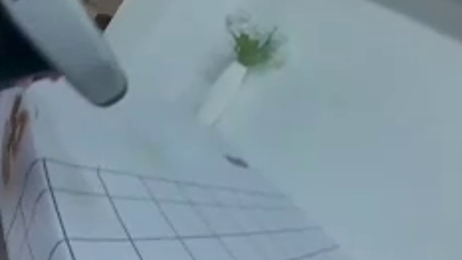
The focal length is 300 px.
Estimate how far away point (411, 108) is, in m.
0.662
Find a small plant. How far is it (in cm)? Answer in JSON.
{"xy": [258, 48], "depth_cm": 84.4}
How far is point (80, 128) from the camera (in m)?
0.409
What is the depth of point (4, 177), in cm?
35.3
